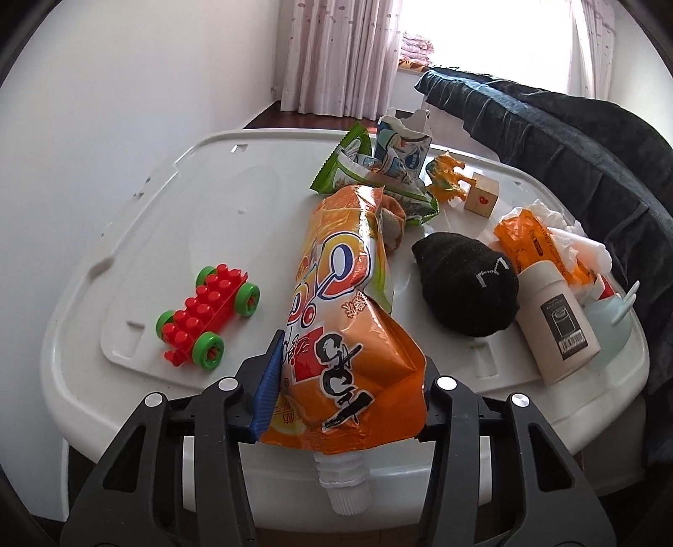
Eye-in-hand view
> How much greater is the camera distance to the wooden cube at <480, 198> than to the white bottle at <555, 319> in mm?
approx. 135 millimeters
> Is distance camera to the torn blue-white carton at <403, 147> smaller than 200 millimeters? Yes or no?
no
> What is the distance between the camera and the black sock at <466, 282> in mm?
approx. 125 millimeters
